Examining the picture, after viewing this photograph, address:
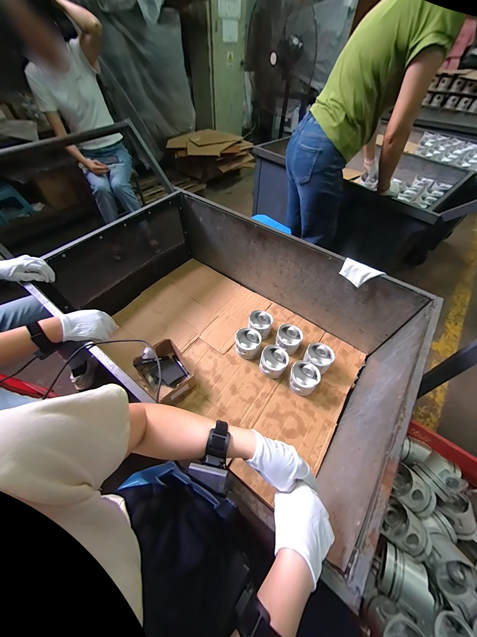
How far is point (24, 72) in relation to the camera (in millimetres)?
1077

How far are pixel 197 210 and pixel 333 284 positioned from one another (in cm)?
69.0

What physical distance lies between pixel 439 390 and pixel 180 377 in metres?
1.410

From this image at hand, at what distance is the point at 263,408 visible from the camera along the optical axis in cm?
79.7

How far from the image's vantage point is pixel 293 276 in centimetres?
91.2

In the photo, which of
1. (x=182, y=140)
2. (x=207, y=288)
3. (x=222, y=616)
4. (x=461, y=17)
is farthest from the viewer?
(x=182, y=140)

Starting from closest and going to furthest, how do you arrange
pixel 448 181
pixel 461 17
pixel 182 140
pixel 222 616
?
pixel 222 616 → pixel 461 17 → pixel 448 181 → pixel 182 140

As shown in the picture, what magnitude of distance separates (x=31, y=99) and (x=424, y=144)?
8.938 ft

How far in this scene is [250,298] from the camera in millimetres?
1114

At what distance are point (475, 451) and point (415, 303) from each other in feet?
4.012

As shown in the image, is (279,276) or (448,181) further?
(448,181)

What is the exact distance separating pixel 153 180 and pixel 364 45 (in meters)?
2.093

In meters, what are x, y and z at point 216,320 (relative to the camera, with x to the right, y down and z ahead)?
(-0.105, 0.009, 1.026)

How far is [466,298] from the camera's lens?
1589 mm

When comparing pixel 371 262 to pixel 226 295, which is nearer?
pixel 226 295

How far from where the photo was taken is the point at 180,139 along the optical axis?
2.194 meters

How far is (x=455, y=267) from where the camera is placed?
1687 mm

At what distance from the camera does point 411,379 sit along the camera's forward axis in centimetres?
48.4

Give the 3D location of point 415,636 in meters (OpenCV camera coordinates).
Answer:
(0.429, 0.771, 0.523)

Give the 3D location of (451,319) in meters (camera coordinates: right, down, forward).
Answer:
(1.458, 0.008, 1.474)

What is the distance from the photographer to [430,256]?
5.672ft

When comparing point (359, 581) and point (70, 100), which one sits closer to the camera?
point (359, 581)

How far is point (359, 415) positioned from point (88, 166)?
6.156 feet
